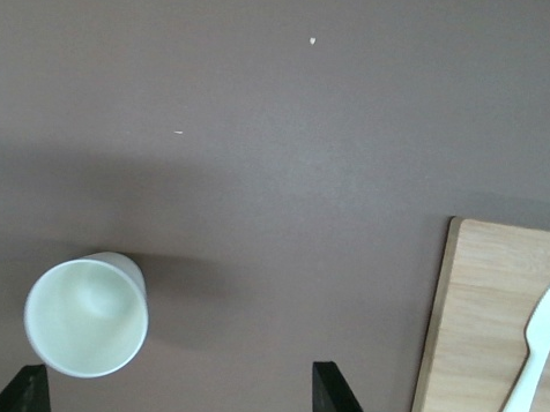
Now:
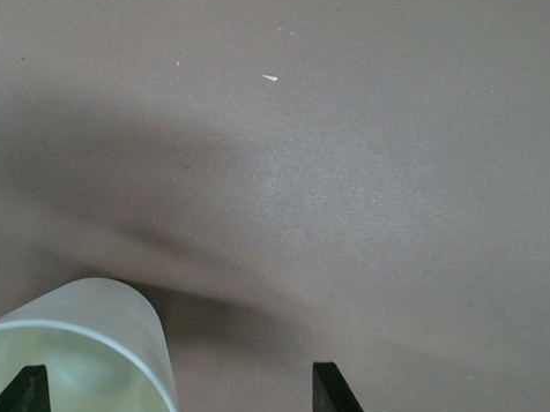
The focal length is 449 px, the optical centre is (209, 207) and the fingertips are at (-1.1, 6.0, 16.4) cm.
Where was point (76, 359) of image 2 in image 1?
[99, 297]
